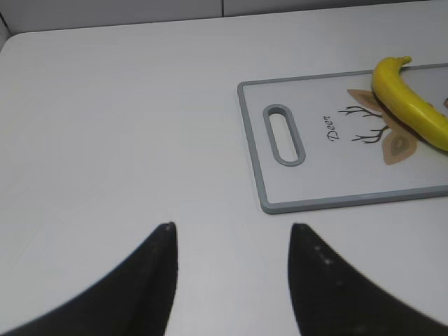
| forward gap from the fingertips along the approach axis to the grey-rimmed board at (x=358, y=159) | 29.5 centimeters |
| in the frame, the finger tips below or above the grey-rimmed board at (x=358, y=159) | Below |
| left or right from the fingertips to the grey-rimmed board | Right |
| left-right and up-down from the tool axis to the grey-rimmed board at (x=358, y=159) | Right by 15.8 centimeters; down by 7.8 centimeters |
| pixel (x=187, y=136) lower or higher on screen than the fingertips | Higher |
